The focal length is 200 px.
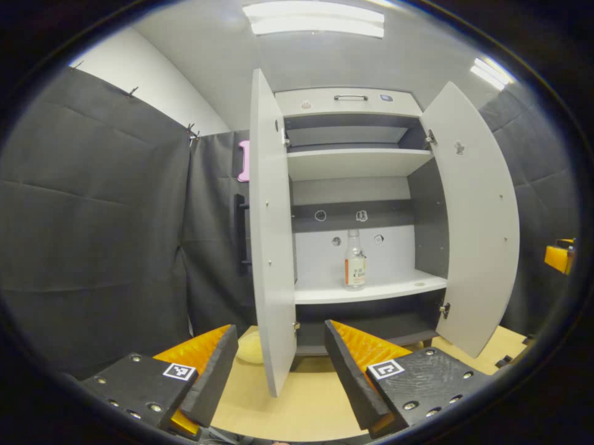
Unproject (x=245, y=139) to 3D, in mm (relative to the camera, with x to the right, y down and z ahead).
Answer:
(-338, -650, 1212)

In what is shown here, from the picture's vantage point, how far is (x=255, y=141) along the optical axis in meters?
0.283

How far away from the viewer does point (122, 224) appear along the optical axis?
0.619 m

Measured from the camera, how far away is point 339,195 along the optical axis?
82.0cm

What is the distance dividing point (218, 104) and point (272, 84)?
2.826ft

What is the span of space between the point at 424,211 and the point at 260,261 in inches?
26.78

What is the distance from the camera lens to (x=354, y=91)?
54.4cm

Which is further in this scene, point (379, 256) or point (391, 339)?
point (379, 256)

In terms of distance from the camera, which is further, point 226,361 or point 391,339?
point 391,339

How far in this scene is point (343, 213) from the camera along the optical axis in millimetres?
813

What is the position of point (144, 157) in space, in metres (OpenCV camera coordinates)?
(-0.795, -0.399, 0.764)

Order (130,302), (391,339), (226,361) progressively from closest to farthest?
(226,361) → (391,339) → (130,302)

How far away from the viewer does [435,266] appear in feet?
1.878

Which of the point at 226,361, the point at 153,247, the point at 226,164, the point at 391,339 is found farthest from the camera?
the point at 226,164

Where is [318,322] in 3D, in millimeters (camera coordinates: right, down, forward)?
(98, 464, 710)

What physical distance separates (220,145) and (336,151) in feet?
3.131

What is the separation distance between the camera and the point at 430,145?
0.513m

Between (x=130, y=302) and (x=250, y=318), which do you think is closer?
(x=130, y=302)

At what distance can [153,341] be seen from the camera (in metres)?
0.598

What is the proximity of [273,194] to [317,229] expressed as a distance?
1.613ft

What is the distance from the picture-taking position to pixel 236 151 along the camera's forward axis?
1.179 meters

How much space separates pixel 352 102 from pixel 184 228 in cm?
109.8

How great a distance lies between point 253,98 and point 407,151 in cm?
49.9
